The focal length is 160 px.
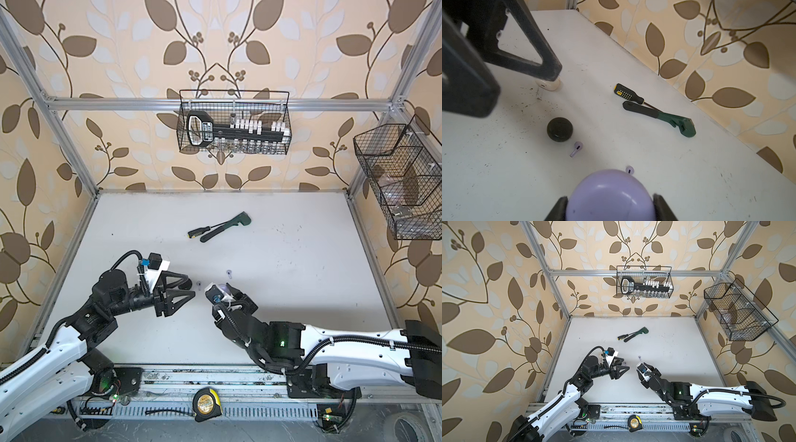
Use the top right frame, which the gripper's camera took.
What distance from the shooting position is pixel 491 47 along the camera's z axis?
127 millimetres

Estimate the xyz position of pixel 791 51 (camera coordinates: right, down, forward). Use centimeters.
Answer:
(45.8, -14.7, 45.8)

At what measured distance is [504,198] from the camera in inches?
8.45

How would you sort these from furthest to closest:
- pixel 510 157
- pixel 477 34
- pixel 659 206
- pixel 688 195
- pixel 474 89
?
pixel 688 195 > pixel 510 157 > pixel 477 34 > pixel 659 206 > pixel 474 89

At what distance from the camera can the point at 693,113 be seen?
0.569 m

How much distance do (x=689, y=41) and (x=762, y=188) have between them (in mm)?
469

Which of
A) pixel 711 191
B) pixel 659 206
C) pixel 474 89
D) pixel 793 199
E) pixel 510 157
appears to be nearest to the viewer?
pixel 474 89

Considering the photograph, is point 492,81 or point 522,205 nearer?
point 492,81

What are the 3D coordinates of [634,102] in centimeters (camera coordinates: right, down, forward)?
(4.4, -2.0, 46.9)

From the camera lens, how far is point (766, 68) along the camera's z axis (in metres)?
0.496

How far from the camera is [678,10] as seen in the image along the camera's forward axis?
0.555 m

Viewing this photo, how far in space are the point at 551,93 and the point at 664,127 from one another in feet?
1.014

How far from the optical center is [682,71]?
0.623 metres

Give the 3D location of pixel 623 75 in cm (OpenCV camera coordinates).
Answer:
(1.5, -10.9, 54.2)

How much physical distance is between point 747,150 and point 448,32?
28.19 inches

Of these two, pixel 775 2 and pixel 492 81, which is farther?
pixel 775 2

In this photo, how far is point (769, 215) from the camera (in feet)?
1.338

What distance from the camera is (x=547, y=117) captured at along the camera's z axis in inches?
12.78

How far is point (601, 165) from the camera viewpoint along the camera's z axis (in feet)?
1.006

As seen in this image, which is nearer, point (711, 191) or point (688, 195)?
point (688, 195)

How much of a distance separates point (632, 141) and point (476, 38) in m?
0.319

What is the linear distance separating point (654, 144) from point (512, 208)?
30.8 cm

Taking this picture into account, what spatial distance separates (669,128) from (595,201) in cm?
41.5
